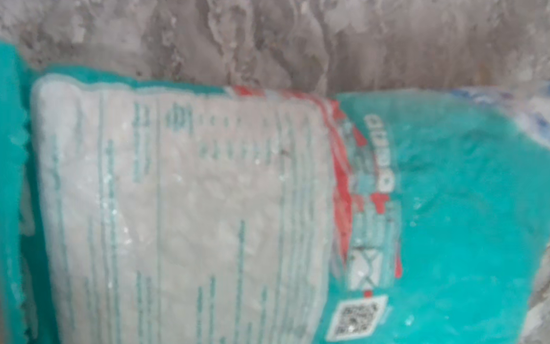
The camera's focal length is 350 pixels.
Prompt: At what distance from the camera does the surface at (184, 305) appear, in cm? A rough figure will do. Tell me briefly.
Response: In this image, the depth of the surface at (184, 305) is roughly 7 cm.

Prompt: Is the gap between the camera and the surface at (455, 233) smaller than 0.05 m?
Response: no

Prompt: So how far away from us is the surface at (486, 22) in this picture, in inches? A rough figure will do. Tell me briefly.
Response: The surface at (486, 22) lies at roughly 5 in from the camera.

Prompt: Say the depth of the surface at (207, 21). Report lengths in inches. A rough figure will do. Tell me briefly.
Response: Along the camera's viewing axis, the surface at (207, 21) is 3 in out.

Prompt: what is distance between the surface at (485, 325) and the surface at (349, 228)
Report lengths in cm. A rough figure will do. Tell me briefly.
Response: The real-world distance between the surface at (485, 325) and the surface at (349, 228) is approximately 5 cm.

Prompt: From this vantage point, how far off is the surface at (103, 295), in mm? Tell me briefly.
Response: The z-distance from the camera to the surface at (103, 295) is 63 mm.

